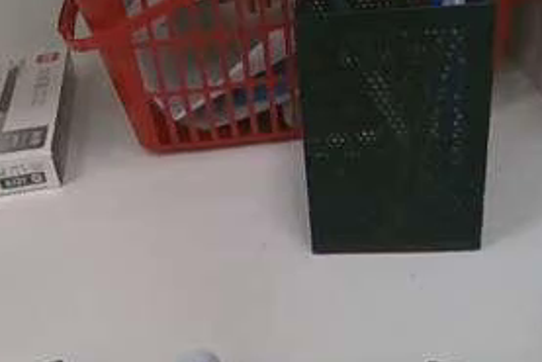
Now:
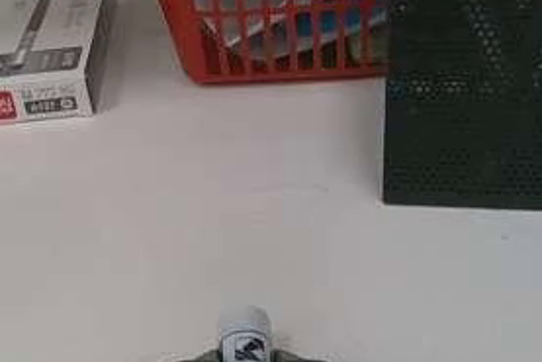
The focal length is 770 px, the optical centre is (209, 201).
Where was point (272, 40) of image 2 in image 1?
[214, 111]
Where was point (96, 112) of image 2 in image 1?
[63, 183]
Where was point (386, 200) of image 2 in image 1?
[314, 249]
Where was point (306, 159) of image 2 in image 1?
[247, 217]
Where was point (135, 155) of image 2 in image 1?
[100, 221]
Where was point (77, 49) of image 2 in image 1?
[43, 128]
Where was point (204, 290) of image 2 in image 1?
[164, 338]
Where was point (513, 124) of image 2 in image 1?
[411, 182]
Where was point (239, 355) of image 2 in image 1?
out of view
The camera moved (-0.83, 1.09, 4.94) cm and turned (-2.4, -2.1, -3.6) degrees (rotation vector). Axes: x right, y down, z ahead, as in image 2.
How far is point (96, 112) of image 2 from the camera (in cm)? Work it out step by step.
In image 1: (63, 183)
Lens distortion: small
With the camera's turn undone = (63, 183) rotated by (2.4, 2.1, 3.6) degrees = (94, 143)
Disparity in y = 143 − 112 = 31 px
Pixels from centre = 143 − 201 = -58 px
Depth = (focal length × move down − pixels from centre × move ahead) ÷ disparity = (770 × 1.09 − (-58) × 4.94) ÷ 31 = (839.3 − (-286.52)) ÷ 31 = 1125.82 ÷ 31 = 36.3 cm
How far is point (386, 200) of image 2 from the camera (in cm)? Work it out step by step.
In image 1: (314, 249)
Lens distortion: small
With the camera's turn undone = (314, 249) rotated by (2.4, 2.1, 3.6) degrees = (340, 224)
Disparity in x = 340 − 386 = -46 px
Pixels from centre = 340 − 209 = 131 px
Depth = (focal length × move right − pixels from centre × move ahead) ÷ disparity = (770 × (-0.83) − 131 × 4.94) ÷ (-46) = (-639.1 − 647.14) ÷ (-46) = -1286.24 ÷ (-46) = 28.0 cm
